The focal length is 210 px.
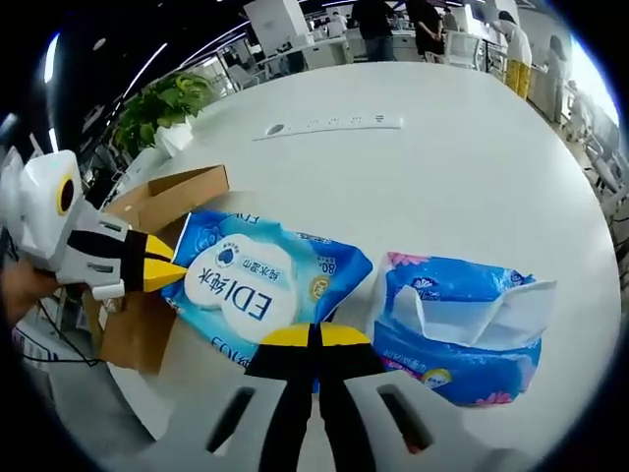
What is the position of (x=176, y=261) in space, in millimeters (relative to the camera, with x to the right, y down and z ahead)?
(-128, 27, 160)

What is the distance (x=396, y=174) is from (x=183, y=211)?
10.35 inches

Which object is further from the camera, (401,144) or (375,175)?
(401,144)

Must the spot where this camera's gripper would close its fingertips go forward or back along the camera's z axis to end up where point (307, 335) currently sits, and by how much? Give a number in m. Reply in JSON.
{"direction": "back", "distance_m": 0.035}

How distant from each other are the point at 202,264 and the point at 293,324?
100 mm

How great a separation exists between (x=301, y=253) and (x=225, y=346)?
8.9 centimetres

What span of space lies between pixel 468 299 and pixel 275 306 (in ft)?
0.39

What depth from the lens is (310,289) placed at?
0.430 ft

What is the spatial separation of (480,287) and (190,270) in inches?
8.58

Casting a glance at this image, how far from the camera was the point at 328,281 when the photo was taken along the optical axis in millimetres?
129

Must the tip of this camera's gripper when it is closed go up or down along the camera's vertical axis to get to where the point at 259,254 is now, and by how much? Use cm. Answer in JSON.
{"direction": "up", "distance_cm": 3.8}

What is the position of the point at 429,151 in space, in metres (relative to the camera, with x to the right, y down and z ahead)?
(0.158, -0.110, 0.236)

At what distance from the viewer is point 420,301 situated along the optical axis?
0.306 ft

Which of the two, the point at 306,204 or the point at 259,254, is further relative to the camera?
the point at 306,204

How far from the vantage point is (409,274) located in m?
0.11

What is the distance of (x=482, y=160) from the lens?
0.20m

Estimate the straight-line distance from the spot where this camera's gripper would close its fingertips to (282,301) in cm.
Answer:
3.4

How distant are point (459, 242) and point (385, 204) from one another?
0.09 metres

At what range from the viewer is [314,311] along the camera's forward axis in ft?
0.40

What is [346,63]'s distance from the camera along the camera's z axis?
7.432ft

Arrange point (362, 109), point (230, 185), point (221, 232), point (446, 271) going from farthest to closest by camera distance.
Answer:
point (362, 109)
point (230, 185)
point (221, 232)
point (446, 271)

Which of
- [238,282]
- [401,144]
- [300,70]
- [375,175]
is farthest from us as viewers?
[300,70]

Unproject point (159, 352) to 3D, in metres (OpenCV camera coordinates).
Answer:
(-0.195, 0.152, 0.172)

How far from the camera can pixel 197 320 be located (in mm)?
137

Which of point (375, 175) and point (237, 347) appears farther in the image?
point (375, 175)

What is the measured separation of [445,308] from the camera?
0.285ft

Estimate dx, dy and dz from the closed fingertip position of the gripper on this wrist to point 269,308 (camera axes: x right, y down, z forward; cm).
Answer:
(-4.1, -0.5, 0.2)
